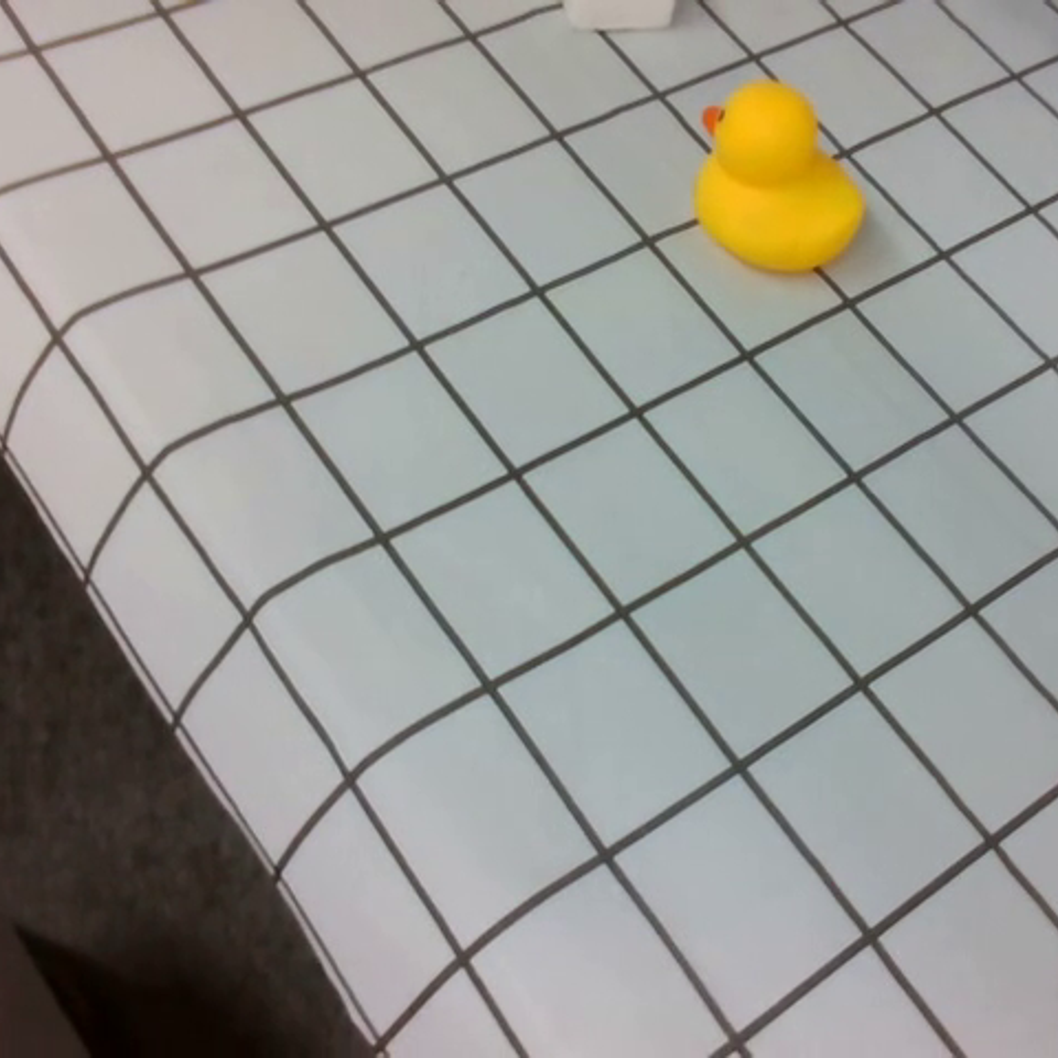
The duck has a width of 4.0 cm.
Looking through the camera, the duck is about 37.9 cm away.
